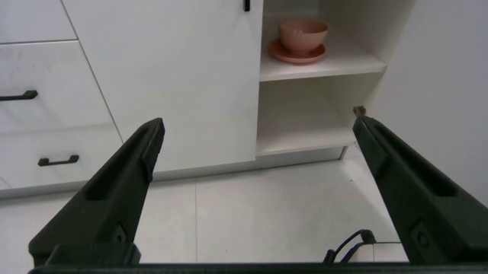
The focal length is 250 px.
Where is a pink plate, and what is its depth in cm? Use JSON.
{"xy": [278, 52], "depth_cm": 72.4}
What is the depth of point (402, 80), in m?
0.659
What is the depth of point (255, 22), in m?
0.532
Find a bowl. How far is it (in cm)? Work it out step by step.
Pixel: (297, 33)
Opposite edges: (279, 37), (325, 37)
Size in the image = 325 - 279 = 46 px
True size: about 12.7 cm
Depth = focal length * true size / size in the image = 250 * 12.7 / 46 = 69.0 cm
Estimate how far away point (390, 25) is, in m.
0.667
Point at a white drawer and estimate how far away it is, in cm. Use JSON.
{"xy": [34, 21], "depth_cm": 48.3}
